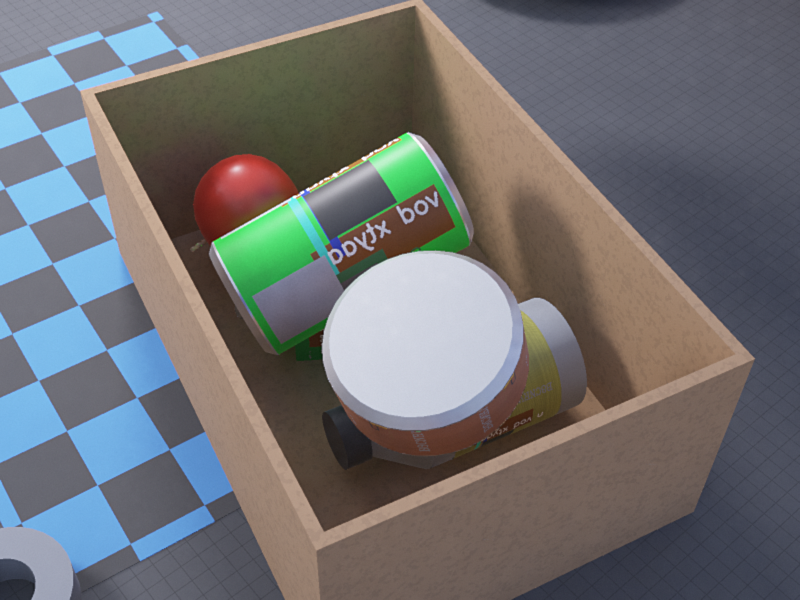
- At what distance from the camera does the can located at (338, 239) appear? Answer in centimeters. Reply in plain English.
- Depth: 53.3 centimetres.
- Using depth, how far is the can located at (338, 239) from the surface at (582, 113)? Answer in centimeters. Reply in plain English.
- Around 29.4 centimetres, point to point.
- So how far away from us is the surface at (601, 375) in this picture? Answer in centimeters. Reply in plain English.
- Its depth is about 57.8 centimetres.
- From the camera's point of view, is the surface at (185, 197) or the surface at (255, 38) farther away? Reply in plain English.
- Farther: the surface at (255, 38)
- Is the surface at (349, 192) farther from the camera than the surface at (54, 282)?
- No.
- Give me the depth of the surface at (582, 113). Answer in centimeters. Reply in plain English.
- Depth: 76.2 centimetres.
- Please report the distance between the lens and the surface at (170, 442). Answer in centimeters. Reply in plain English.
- Somewhere near 57.2 centimetres.
